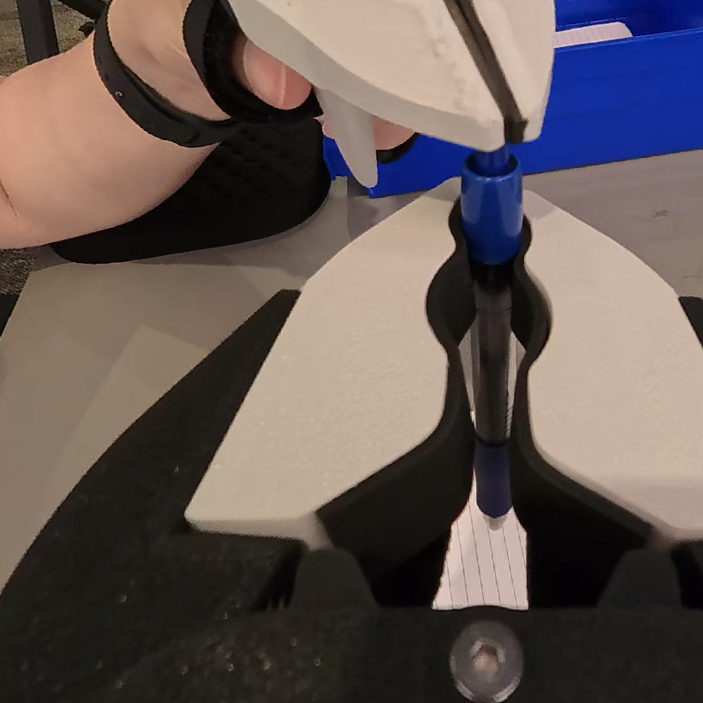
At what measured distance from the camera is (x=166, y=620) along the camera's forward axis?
0.212 ft

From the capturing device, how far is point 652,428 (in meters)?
0.07

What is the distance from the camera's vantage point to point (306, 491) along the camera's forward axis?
7.2 cm

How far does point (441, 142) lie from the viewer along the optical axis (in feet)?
1.17

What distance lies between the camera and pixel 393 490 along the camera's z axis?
7.0 cm

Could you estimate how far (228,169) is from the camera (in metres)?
0.42

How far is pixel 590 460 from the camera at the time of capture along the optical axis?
0.07 metres

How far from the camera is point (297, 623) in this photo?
2.28 inches

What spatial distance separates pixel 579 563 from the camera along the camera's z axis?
74 mm

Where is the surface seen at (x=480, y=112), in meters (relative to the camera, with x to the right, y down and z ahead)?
(0.019, -0.035, 0.083)
